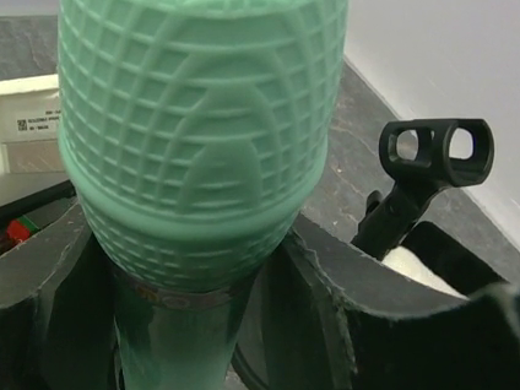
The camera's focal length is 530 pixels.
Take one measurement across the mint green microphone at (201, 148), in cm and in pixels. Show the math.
Actual size ≈ 4.2 cm
Endpoints: (59, 138), (325, 157)
Apparent size = √((325 − 59)² + (157 − 138)²) = 267 px
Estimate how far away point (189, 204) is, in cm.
7.6
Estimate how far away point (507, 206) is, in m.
0.601
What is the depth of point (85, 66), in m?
0.070
